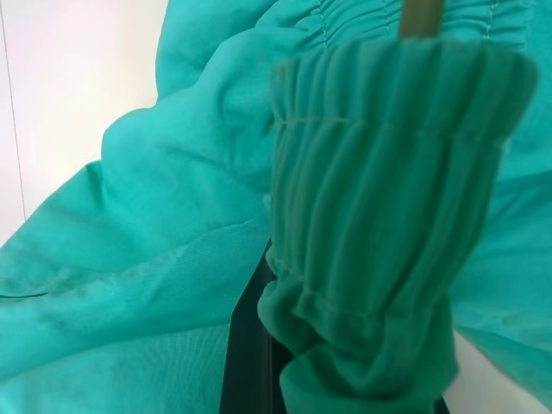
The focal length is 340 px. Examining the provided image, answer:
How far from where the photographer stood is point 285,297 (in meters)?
0.064

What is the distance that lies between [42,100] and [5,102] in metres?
0.045

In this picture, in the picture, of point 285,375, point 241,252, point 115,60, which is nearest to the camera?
point 285,375

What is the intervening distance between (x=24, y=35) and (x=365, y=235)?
1.037 ft

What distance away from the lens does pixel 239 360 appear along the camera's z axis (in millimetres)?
60

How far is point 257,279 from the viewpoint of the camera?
70 mm

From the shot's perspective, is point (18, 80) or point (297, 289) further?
point (18, 80)

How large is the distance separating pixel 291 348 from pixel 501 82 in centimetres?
6.5

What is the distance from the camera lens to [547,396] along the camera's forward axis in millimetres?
118

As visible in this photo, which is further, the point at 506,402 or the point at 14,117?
the point at 14,117

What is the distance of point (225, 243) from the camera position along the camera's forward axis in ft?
0.323

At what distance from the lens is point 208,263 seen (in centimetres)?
9.7

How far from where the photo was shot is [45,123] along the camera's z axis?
23.6 cm

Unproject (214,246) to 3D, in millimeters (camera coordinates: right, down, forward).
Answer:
(-18, 11, 98)

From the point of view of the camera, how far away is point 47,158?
232 mm

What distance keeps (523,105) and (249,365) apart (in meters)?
0.075

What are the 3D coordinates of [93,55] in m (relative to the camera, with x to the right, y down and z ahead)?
(-0.120, -0.102, 0.221)

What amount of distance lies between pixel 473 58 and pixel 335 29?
0.043 meters

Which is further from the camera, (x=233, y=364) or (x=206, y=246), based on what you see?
(x=206, y=246)

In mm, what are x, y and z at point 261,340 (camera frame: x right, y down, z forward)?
(-2, 24, 61)

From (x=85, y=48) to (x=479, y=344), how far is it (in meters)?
0.278

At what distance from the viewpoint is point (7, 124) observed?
25.3cm

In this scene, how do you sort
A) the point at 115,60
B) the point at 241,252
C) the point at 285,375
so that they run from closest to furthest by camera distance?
the point at 285,375, the point at 241,252, the point at 115,60
